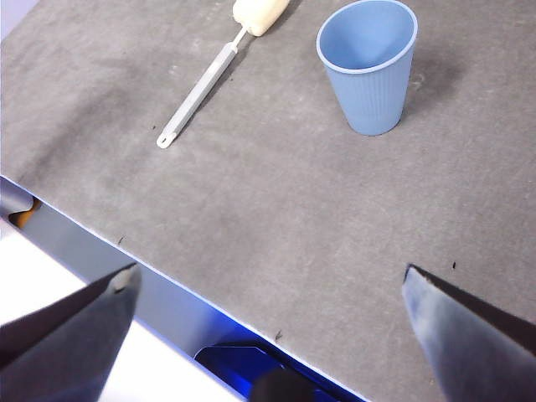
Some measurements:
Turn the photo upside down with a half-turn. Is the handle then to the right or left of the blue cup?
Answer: Right.
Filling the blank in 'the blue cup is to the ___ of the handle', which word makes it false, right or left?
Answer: Left.
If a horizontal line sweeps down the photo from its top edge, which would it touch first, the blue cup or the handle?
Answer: The blue cup.
